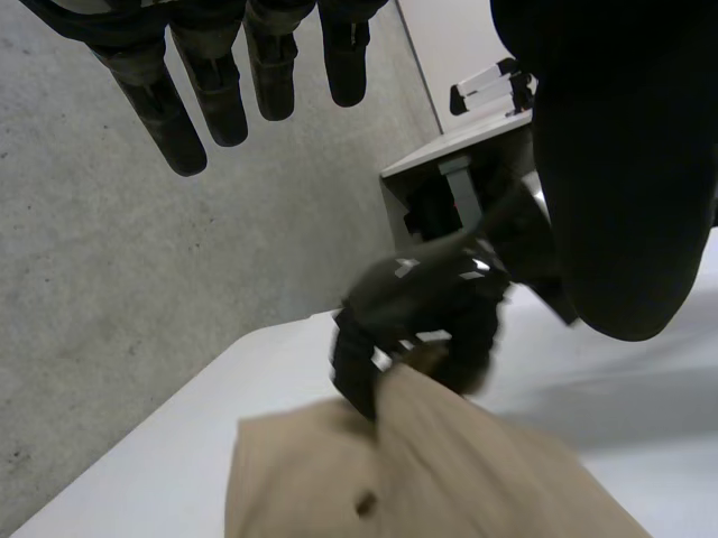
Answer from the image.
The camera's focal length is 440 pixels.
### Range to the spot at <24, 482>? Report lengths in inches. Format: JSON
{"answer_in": 22.0}

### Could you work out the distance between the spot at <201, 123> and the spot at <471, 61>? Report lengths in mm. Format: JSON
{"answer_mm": 1821}

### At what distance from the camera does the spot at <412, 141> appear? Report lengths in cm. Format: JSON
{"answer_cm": 216.6}

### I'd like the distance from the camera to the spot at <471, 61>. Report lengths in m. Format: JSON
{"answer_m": 2.309}

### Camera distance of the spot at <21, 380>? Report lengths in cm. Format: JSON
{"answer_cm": 58.2}

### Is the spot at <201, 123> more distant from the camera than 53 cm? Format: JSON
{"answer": true}

